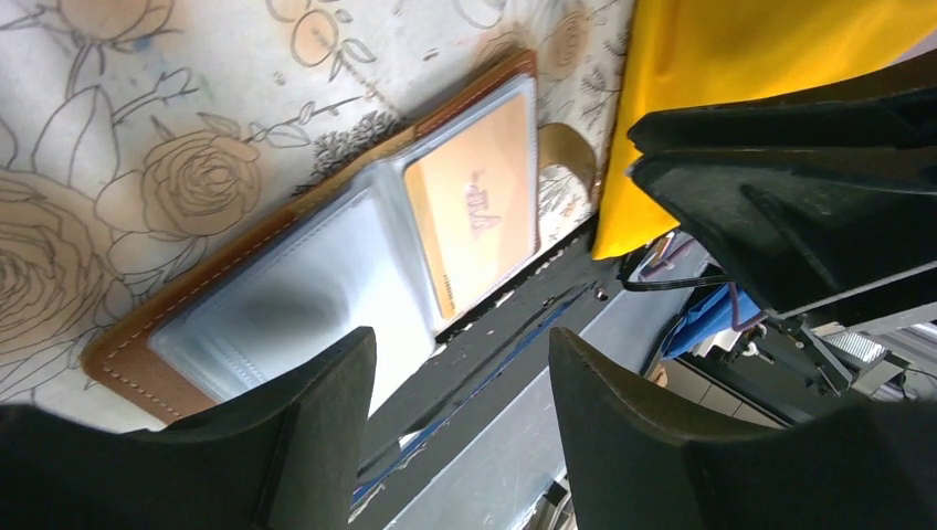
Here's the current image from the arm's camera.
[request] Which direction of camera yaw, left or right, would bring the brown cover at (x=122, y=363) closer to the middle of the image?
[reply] left
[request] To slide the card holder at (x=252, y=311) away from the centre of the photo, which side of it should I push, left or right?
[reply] right
